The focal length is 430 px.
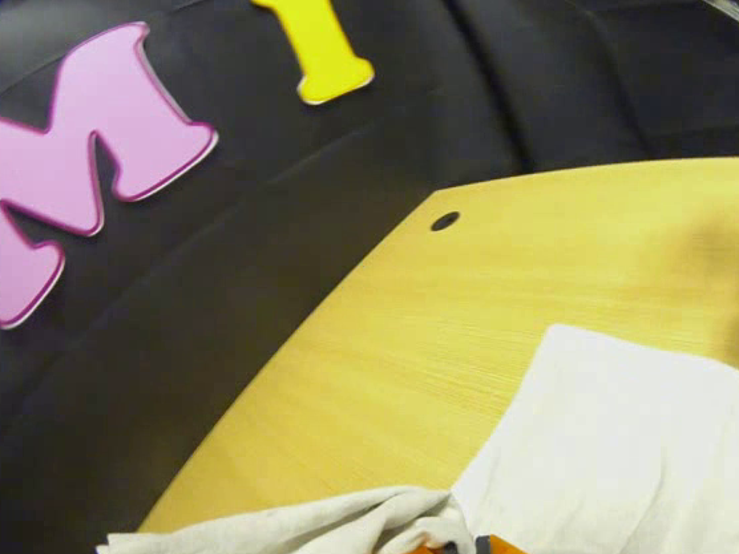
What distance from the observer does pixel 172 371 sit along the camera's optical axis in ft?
1.560

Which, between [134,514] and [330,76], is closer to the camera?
[134,514]

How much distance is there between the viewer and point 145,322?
17.41 inches

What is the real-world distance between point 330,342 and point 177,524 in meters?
0.331

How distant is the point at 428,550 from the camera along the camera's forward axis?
10.2 cm

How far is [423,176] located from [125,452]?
0.661 metres

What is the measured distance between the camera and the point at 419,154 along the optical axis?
0.720 metres

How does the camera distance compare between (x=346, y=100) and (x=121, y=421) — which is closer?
(x=121, y=421)

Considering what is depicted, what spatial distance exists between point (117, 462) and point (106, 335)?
0.183 metres

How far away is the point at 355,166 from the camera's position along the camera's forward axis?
0.633 metres

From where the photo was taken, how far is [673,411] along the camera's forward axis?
0.572 ft

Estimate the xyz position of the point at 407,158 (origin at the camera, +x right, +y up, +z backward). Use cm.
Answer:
(5.5, 23.1, -70.4)

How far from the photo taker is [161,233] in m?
0.446

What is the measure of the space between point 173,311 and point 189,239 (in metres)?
0.094

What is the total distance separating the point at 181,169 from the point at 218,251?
124 mm

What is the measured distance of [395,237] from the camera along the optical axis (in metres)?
0.678

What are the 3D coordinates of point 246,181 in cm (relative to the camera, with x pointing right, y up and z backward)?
(-15.9, 14.0, -51.6)

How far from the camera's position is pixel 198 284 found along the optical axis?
48.6 centimetres

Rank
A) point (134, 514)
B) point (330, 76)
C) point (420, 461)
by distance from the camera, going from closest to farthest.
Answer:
point (420, 461), point (134, 514), point (330, 76)

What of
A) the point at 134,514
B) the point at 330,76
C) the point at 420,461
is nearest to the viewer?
the point at 420,461

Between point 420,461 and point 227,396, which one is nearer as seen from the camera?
point 420,461

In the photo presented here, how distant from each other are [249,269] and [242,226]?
6.1 cm

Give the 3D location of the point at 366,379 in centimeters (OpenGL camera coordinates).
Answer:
(-0.5, -11.6, -41.9)
